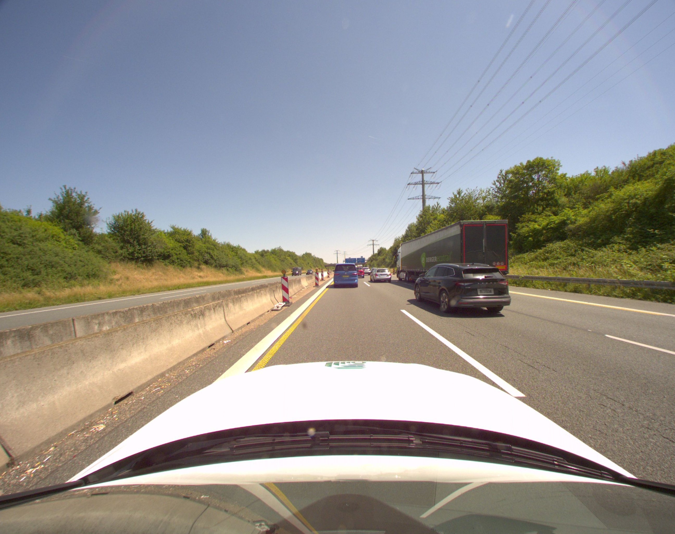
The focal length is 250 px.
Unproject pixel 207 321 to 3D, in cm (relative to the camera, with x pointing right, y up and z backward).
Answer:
(-275, -112, -518)

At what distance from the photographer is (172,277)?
36315 millimetres

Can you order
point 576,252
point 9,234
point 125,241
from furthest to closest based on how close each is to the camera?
1. point 125,241
2. point 9,234
3. point 576,252

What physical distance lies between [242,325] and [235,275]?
175ft

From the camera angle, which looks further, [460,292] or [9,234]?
[9,234]

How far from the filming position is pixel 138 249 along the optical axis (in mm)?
33458

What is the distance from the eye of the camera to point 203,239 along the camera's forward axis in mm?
66681

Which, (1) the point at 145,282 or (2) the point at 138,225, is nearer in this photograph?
(1) the point at 145,282

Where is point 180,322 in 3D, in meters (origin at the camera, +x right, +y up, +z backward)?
(-2.80, -0.98, -4.38)

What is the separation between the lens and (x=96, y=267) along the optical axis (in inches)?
984

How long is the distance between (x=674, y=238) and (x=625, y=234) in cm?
301

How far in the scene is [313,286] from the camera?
2177 centimetres

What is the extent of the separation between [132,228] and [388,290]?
3546cm

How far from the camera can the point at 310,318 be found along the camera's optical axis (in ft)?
25.4

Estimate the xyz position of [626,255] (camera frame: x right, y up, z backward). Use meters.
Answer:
(15.65, 0.56, -13.89)

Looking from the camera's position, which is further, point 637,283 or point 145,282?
point 145,282

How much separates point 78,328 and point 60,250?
28.1 metres

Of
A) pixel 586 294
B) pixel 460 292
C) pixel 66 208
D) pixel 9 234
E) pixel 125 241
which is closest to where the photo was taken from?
pixel 460 292

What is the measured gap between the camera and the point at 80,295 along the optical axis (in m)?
19.8

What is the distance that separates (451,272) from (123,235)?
1621 inches

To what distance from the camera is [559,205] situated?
26.1 meters

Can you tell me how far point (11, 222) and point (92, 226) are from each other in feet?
21.3

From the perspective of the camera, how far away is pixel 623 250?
50.5 feet
